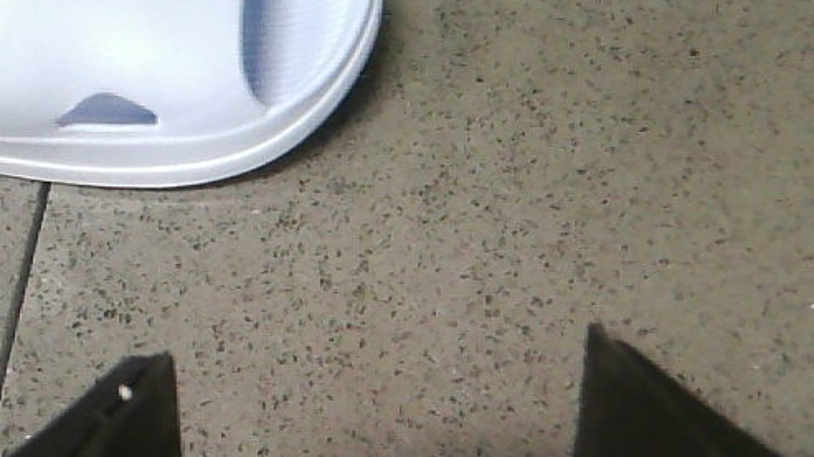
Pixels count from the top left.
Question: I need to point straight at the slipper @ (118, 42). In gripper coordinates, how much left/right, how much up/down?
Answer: 8.2 centimetres left, 2.3 centimetres up

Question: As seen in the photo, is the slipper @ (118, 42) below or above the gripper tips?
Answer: above

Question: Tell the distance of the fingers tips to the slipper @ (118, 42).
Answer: roughly 18.4 centimetres

